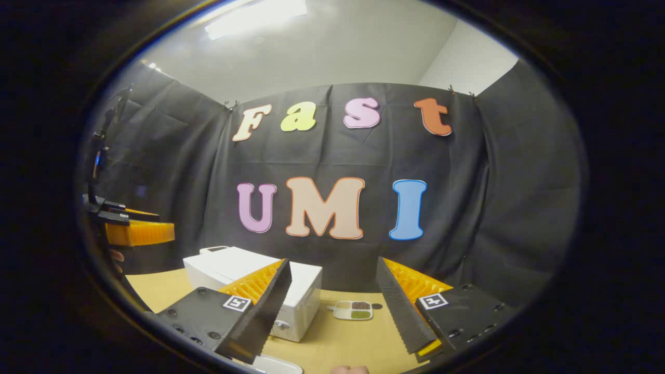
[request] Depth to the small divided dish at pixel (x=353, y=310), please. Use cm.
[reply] around 51.9 cm
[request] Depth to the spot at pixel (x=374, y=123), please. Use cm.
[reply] around 75.2 cm
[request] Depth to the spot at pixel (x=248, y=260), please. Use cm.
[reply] around 50.5 cm
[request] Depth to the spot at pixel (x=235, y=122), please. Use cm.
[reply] around 93.8 cm
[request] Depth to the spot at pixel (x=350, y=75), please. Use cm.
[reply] around 143.7 cm
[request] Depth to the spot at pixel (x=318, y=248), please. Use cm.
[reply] around 74.6 cm
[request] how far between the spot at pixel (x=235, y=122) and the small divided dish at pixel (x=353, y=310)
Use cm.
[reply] around 141.3 cm
